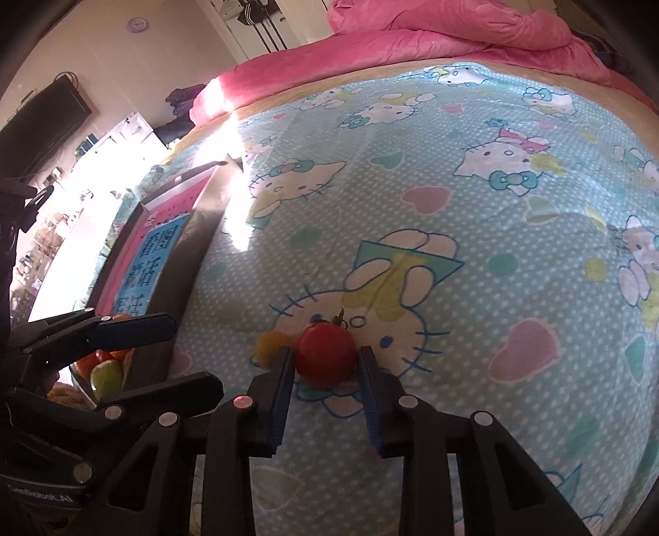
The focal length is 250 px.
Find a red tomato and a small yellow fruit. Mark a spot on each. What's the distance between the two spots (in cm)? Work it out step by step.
Red tomato: at (325, 350), depth ~ 11.4 cm
Small yellow fruit: at (271, 341), depth ~ 13.4 cm
Offset across the image ~ 3.0 cm
Depth offset = 13.4 - 11.4 = 2.0 cm
Straight-line distance = sqrt(offset across the image**2 + depth offset**2) = sqrt(3.0**2 + 2.0**2) = 3.6 cm
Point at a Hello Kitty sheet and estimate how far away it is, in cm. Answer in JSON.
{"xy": [477, 215], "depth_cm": 13.5}
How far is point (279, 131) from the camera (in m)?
0.324
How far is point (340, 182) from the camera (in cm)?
20.0
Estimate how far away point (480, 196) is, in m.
0.141
